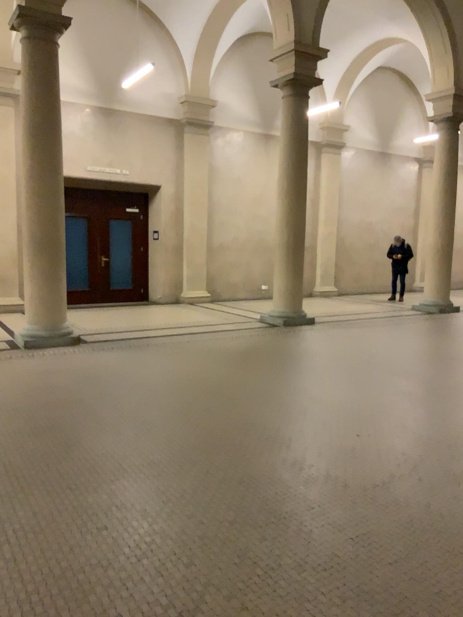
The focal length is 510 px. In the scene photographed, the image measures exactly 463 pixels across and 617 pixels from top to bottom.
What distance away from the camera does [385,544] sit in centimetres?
241

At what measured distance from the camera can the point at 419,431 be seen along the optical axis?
12.6ft

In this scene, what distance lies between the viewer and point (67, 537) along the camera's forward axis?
2.40 m

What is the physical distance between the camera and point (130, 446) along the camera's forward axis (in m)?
3.48

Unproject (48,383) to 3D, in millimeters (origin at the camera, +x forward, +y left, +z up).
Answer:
(4922, 1746, -781)

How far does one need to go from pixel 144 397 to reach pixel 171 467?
4.66 feet

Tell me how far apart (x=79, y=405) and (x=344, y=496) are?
2.40 metres

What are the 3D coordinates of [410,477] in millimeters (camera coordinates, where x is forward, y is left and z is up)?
(3115, -1088, -1065)

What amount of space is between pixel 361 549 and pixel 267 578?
497mm

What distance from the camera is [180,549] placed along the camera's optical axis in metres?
2.33

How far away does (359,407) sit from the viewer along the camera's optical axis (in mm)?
4328

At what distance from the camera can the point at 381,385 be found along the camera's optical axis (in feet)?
16.1

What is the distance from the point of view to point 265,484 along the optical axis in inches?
117

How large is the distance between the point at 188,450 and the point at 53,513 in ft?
3.37

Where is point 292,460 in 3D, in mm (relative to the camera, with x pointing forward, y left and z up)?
(3305, -394, -1021)

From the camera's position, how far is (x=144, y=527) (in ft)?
8.20
